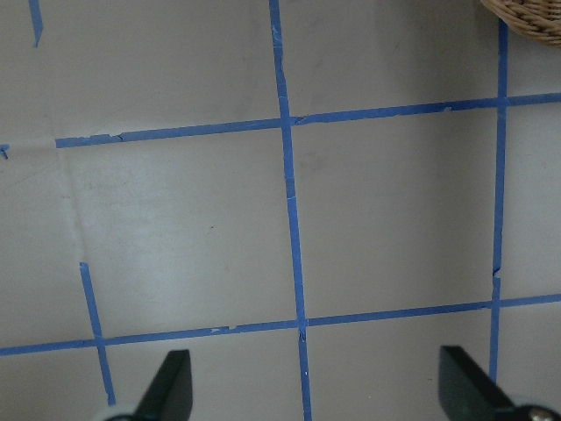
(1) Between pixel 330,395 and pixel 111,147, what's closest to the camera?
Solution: In this photo, of pixel 330,395 and pixel 111,147, the one closer to the camera is pixel 111,147.
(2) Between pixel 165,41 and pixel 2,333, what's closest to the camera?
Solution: In this photo, of pixel 165,41 and pixel 2,333, the one closer to the camera is pixel 165,41.
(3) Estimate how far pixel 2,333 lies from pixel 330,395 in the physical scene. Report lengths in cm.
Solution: distance from pixel 330,395 to pixel 2,333 is roughly 40.7 centimetres
